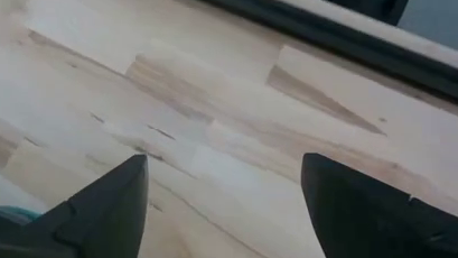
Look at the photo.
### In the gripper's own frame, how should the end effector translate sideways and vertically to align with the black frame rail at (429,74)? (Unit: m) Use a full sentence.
In the gripper's own frame, pointing the fingers straight at the black frame rail at (429,74) calls for a shift of 0.180 meters to the right and 0.023 meters down.

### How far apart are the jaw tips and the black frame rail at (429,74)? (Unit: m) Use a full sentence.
The straight-line distance between the gripper tips and the black frame rail at (429,74) is 0.257 meters.

